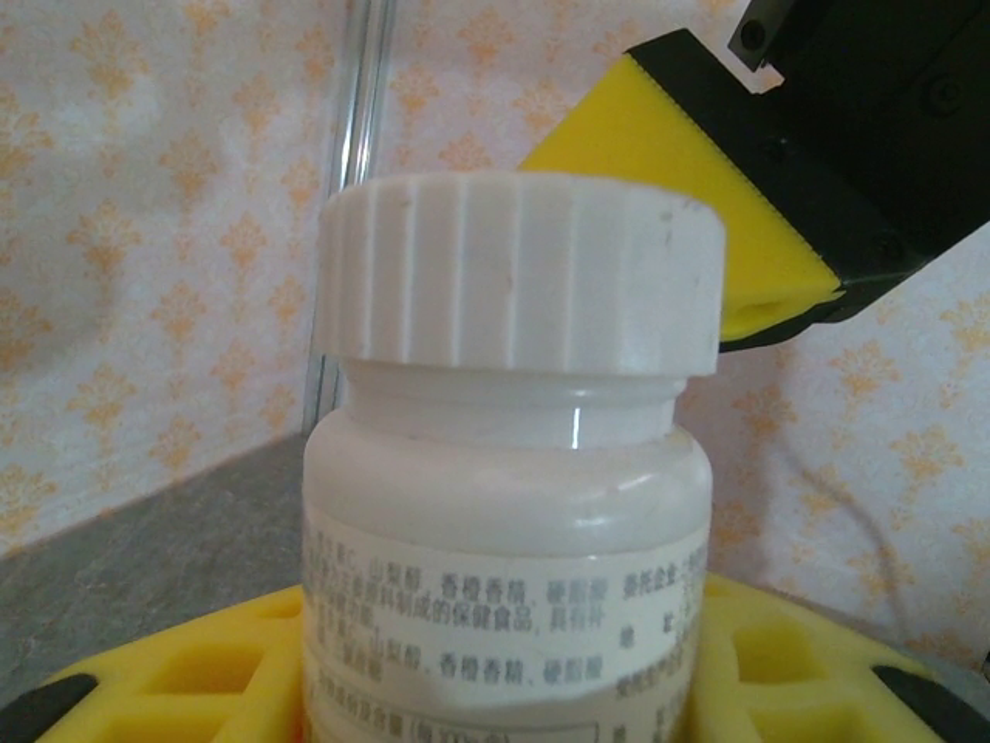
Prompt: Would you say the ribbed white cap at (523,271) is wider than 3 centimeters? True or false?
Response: False

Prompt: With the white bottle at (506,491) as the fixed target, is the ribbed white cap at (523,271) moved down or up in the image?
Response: down

